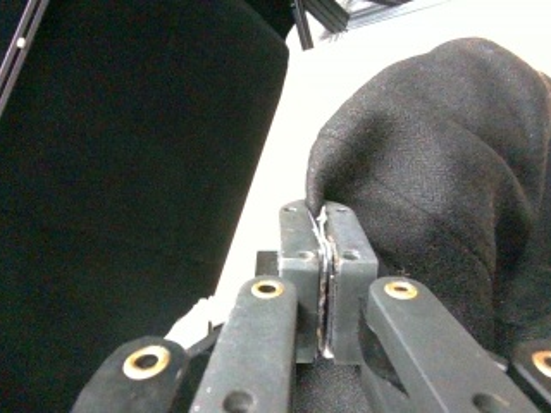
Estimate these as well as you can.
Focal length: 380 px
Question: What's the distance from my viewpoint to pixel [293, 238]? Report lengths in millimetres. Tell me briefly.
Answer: 95 mm from the camera.

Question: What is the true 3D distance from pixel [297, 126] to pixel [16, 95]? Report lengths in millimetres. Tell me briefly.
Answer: That's roughly 836 mm.

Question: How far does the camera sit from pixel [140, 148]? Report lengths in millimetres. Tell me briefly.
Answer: The depth is 1241 mm.

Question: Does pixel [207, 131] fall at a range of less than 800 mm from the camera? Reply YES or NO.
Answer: NO.

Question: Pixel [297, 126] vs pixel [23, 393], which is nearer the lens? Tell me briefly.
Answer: It's pixel [297, 126].

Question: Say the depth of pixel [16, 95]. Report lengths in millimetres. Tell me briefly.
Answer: I'd estimate 1023 mm.

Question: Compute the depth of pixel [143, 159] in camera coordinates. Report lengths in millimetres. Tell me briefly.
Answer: It's roughly 1251 mm from the lens.

